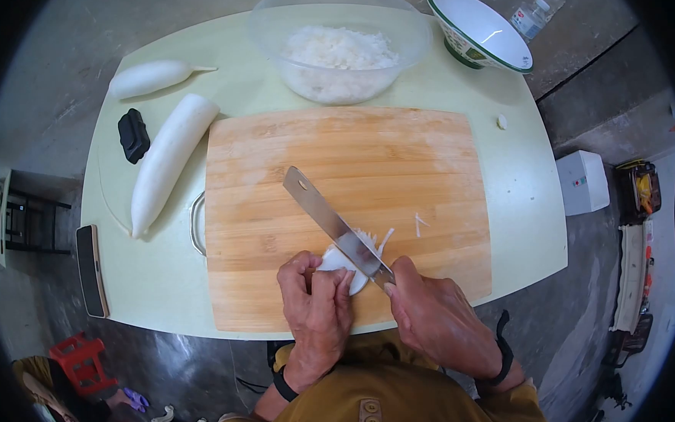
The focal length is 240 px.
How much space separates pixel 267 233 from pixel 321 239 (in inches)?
2.45

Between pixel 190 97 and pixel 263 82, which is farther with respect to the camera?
pixel 263 82

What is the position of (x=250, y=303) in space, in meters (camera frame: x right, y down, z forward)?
(-0.103, 0.109, 0.250)

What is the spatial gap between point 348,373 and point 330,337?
75mm

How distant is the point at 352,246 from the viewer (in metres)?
0.25

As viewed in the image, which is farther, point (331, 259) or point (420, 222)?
point (420, 222)

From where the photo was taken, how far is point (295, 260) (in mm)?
212

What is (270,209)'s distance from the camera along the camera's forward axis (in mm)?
266

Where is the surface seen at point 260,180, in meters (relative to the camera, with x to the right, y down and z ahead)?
(-0.091, -0.037, 0.269)

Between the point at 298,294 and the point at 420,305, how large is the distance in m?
0.11

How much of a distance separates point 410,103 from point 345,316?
30.5 centimetres

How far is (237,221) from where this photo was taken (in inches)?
10.29

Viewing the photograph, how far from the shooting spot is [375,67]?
0.28 m

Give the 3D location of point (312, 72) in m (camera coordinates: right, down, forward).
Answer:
(-0.033, -0.183, 0.271)

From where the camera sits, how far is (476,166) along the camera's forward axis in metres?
0.29

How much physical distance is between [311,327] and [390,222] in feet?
0.49

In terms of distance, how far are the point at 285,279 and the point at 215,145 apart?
20.0 cm

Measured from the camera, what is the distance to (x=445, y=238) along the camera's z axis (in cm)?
27.7

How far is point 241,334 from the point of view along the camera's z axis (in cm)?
25.6

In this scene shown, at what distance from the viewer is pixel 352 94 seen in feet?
0.92
